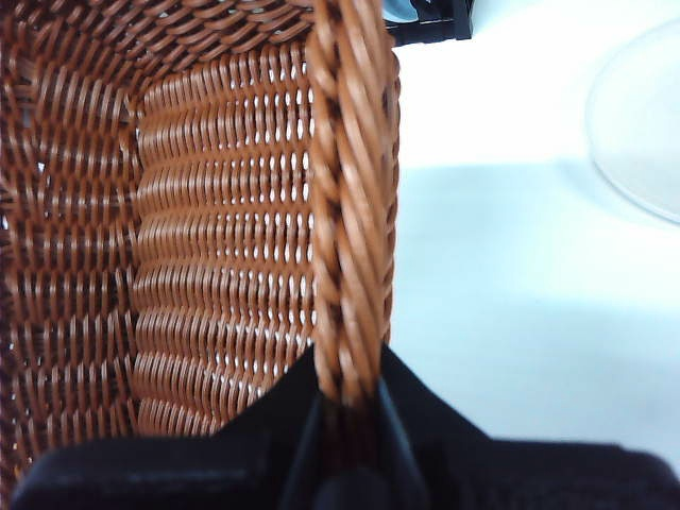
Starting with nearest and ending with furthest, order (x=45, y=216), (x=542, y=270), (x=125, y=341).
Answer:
(x=45, y=216) → (x=125, y=341) → (x=542, y=270)

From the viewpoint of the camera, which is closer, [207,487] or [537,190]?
[207,487]

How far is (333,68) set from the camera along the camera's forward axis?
10.5 centimetres

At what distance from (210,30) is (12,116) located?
109 mm

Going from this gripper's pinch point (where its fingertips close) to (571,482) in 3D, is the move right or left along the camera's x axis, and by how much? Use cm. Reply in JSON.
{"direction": "right", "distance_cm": 2.4}

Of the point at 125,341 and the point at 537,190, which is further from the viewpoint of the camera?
the point at 537,190

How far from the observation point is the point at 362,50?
0.334ft

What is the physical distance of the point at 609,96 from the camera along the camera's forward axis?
0.391 m

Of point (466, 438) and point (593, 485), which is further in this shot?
point (466, 438)

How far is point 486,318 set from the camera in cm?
36.0

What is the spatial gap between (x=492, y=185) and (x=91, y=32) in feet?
1.013

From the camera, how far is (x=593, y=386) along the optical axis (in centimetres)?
31.6

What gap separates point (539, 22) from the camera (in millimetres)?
478

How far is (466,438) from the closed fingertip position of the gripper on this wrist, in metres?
0.047

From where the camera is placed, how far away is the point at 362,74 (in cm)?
10.2

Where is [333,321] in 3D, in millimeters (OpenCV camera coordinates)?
(-3, 15, 105)

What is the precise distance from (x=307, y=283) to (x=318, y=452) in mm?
106

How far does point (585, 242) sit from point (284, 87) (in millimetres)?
261

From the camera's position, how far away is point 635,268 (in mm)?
341

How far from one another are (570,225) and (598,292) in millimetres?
58

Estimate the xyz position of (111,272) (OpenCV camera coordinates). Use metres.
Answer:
(-0.133, 0.011, 0.271)

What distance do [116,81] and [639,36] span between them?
39.9 cm

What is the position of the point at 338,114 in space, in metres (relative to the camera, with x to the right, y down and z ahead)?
(-0.002, -0.031, 0.105)

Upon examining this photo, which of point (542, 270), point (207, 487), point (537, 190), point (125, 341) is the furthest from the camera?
point (537, 190)

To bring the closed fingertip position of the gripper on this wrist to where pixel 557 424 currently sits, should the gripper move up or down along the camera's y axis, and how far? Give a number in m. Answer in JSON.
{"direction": "down", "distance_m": 0.082}

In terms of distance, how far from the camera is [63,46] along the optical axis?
0.775ft

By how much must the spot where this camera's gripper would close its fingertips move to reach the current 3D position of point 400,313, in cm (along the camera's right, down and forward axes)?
(4.1, 1.9, 26.2)
